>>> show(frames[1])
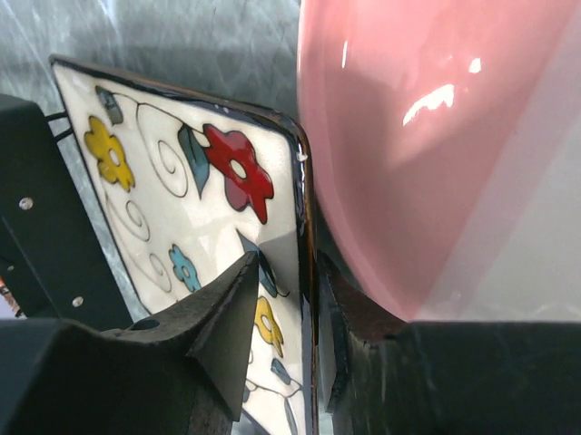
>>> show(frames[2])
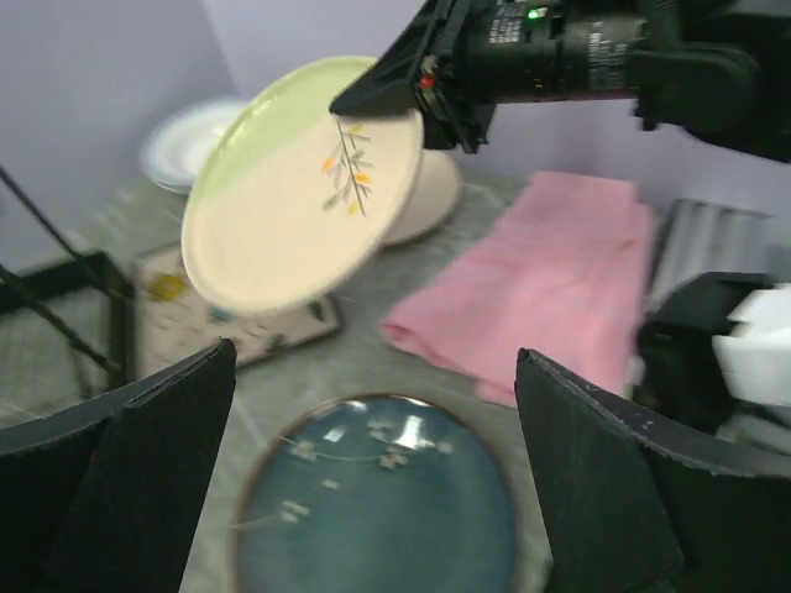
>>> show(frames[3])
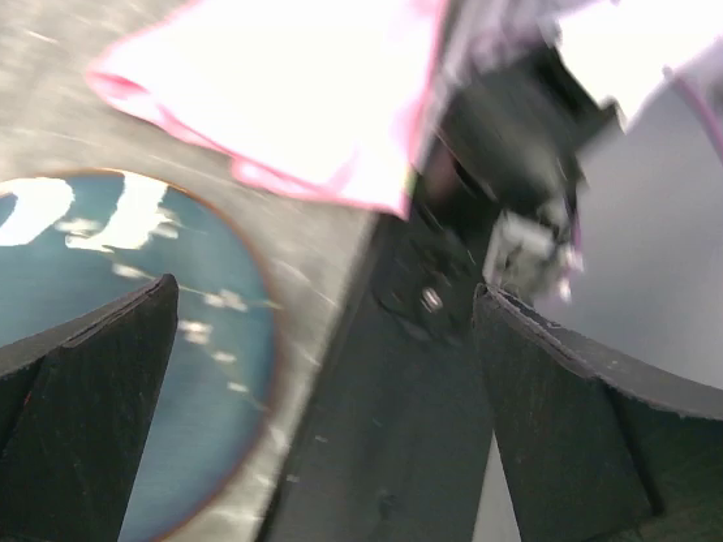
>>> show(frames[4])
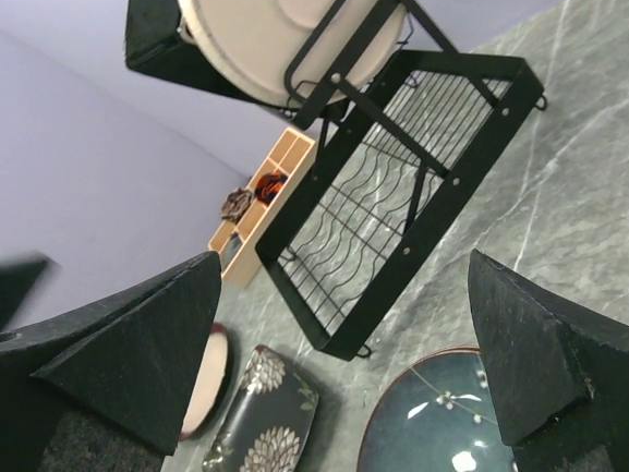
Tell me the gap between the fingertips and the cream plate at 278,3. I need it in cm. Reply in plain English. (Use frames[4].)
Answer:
Roughly 28 centimetres.
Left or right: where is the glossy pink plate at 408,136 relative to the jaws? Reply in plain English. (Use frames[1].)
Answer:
Easy: right.
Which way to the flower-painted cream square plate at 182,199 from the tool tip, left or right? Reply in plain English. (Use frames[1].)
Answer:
From what I can see, left.
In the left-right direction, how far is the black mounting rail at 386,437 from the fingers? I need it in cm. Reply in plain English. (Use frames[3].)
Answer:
Just about 3 centimetres right.
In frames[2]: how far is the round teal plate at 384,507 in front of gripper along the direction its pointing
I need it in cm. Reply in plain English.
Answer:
3 centimetres ahead.
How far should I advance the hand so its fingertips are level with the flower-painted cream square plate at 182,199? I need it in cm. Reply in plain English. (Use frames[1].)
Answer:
Looks like 4 centimetres.
